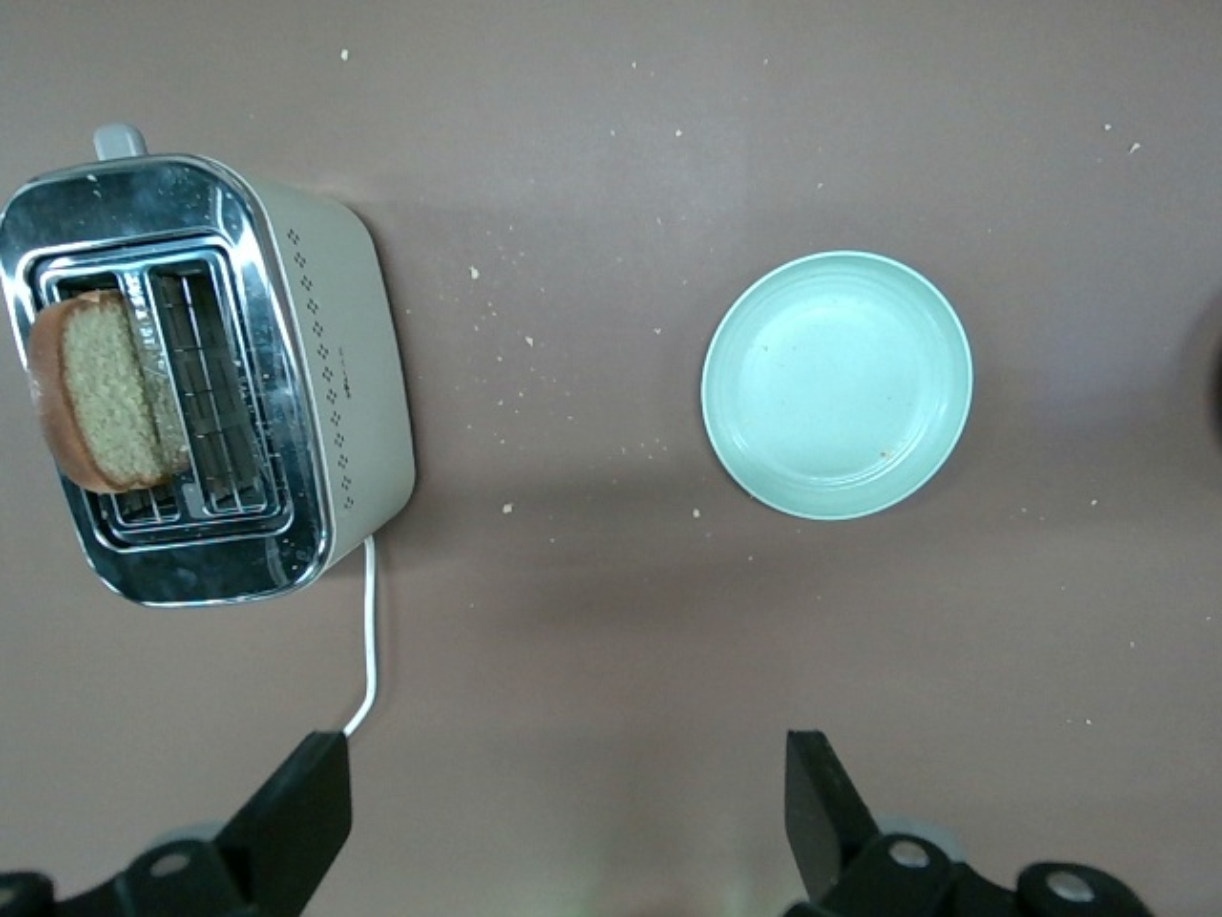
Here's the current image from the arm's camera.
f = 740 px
- Grasp planning: width of the blue plate?
- 196 millimeters
- Length of the bread?
- 100 millimeters
- Is it the bread or the blue plate that's closer to the camera?
- the bread
- How far is the toaster from me, looking through this camera?
- 388 millimeters
- Using depth, how far is the toaster at (249, 277) from the bread at (111, 428)?
- 106 millimeters
